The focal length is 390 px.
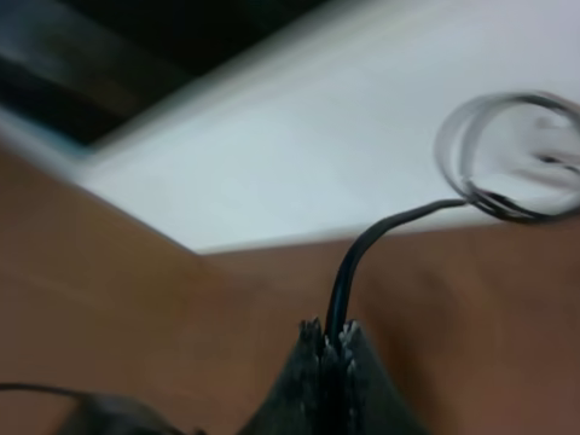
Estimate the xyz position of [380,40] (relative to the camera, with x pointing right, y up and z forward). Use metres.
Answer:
(0.094, 0.184, 0.400)

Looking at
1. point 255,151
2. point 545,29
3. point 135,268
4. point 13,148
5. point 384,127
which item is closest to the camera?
point 545,29

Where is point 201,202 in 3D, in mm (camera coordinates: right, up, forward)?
(-187, 32, 859)

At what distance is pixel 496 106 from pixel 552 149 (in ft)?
0.327

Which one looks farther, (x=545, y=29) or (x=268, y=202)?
(x=268, y=202)

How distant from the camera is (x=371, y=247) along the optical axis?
2.377 feet

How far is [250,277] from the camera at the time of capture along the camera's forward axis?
0.926 meters

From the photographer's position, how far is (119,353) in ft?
3.162

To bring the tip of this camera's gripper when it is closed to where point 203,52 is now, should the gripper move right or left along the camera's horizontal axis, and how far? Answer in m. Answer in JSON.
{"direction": "left", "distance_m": 0.129}

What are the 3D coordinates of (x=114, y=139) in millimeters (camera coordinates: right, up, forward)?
(-352, 157, 821)

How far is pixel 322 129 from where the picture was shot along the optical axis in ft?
1.776

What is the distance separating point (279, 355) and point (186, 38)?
0.553 metres

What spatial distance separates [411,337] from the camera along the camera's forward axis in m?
0.577

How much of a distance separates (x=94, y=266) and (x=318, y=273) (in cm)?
54.3

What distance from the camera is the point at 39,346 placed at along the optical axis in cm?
86.2

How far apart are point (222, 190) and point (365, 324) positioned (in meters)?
0.370

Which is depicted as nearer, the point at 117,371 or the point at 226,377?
the point at 226,377

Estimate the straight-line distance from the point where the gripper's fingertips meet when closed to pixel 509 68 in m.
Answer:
0.400

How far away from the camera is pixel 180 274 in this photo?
1.105 m

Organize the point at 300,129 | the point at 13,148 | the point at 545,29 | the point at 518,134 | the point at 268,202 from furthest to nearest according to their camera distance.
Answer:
the point at 13,148 > the point at 268,202 > the point at 300,129 > the point at 518,134 > the point at 545,29

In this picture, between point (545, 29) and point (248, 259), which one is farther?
point (248, 259)

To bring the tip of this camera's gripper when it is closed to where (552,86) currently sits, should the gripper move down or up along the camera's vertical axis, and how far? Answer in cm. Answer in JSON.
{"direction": "up", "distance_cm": 16.9}

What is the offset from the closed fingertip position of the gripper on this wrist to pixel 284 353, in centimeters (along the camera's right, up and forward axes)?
(-1.6, -21.8, 63.8)

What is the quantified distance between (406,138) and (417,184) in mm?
102

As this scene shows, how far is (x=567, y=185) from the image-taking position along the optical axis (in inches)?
19.24

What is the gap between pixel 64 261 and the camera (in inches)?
36.20

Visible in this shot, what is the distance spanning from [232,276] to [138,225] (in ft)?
0.944
